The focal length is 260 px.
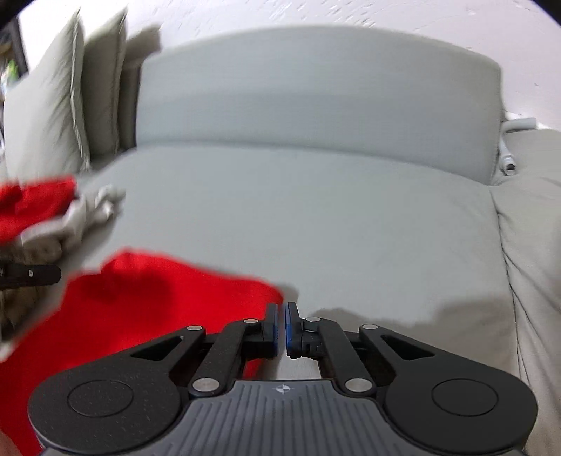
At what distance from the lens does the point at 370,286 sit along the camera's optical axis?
23.2cm

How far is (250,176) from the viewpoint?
388 mm

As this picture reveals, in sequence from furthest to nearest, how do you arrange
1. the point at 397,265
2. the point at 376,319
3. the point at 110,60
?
the point at 110,60 > the point at 397,265 > the point at 376,319

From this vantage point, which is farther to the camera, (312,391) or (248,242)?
(248,242)

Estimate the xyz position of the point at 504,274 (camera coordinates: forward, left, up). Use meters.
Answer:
(0.232, -0.270, -0.035)

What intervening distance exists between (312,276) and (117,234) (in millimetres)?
273

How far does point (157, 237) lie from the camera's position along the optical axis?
11.89 inches

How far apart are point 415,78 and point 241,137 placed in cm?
37.0

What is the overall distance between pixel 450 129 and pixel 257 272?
0.413 meters

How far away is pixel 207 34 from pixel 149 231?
0.587 metres

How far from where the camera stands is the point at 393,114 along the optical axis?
39.3 cm

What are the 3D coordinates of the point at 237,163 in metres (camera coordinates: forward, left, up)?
(0.428, 0.081, 0.141)

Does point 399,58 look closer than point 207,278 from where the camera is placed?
No

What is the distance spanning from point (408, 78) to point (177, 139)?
531mm

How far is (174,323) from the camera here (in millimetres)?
195

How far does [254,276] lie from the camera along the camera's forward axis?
249 mm

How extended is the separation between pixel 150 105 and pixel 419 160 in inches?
26.02

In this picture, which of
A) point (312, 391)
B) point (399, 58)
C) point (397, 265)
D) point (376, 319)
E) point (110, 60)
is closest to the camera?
point (312, 391)

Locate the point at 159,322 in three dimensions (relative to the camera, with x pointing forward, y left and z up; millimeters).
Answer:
(195, 106, -65)

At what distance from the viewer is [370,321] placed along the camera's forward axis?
0.206 m

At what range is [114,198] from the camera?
1.233 feet

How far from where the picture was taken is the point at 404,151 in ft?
1.346

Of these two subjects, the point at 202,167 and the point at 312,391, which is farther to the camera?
the point at 202,167
